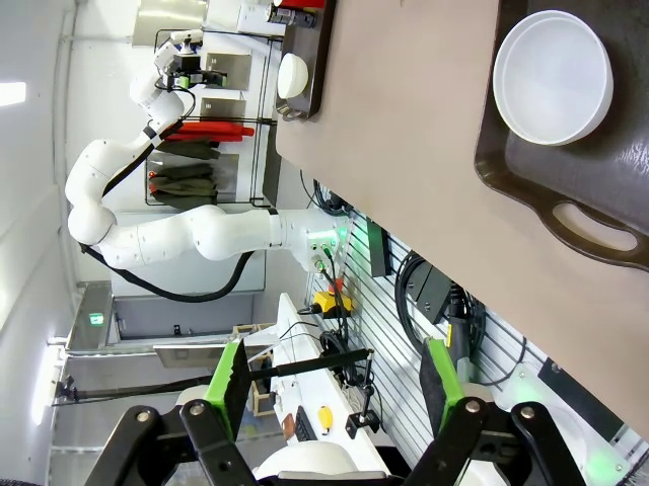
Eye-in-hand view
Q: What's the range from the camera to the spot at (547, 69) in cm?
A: 26.0 cm
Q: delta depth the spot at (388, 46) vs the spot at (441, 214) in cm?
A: 7.4 cm
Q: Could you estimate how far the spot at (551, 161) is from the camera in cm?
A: 28.4 cm
